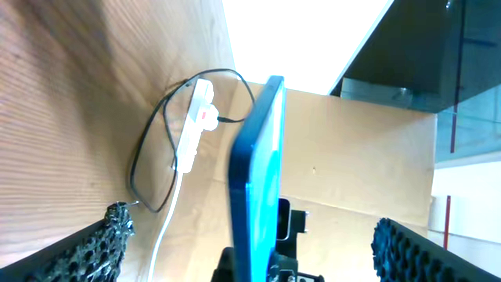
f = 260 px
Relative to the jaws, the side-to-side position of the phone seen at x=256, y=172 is 0.1 inches to the right.
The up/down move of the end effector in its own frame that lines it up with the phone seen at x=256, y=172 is 0.9 inches up.
